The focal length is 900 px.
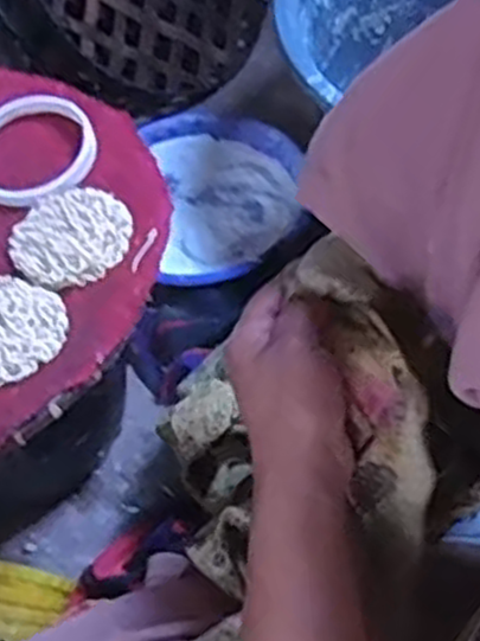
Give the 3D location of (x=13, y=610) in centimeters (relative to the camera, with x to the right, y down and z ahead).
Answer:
(-15.2, 19.7, 61.2)

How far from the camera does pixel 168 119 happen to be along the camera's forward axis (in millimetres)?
957

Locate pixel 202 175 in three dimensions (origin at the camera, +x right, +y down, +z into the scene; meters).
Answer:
(-0.036, -0.143, 0.916)

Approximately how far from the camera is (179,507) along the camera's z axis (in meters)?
0.710

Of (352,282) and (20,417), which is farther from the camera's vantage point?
(20,417)

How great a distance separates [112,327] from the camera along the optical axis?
1.789 ft

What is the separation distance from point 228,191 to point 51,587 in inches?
17.00

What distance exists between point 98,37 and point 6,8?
0.293 feet

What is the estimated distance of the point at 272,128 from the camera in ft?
2.981

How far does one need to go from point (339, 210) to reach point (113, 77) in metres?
0.533

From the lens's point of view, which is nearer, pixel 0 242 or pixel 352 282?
pixel 352 282

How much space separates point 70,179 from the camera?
61.5 cm

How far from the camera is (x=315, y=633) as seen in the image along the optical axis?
36.0 cm

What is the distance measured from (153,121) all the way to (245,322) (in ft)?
1.881

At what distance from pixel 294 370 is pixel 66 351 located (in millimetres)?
190

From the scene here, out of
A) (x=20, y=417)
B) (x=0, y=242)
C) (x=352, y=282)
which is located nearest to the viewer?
(x=352, y=282)

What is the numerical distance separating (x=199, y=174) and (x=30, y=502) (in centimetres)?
37.4

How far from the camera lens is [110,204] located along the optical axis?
59.9 cm

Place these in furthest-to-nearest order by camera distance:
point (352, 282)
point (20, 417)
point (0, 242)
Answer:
point (0, 242), point (20, 417), point (352, 282)

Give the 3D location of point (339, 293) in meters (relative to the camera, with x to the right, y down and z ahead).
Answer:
(0.050, -0.013, 0.445)

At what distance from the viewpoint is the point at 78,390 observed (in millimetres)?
524

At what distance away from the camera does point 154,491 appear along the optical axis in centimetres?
71.8
